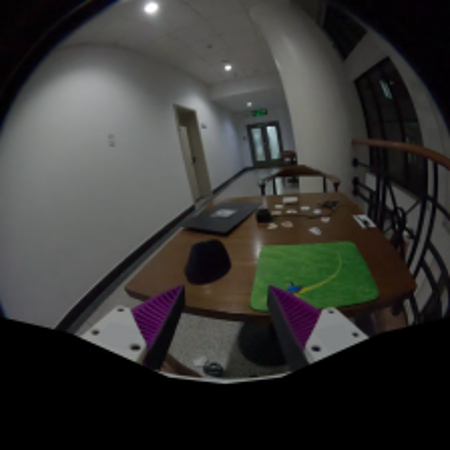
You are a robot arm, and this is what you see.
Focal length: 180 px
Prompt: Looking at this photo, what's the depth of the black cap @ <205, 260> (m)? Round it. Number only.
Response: 0.37

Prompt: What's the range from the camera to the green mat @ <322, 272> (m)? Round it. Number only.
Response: 0.31

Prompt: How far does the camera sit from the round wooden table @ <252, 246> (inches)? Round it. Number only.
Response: 19

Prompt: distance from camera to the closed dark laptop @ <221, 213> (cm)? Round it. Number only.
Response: 71

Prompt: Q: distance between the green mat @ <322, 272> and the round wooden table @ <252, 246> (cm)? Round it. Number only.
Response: 21

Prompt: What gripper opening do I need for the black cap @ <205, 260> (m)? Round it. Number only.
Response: 0.09

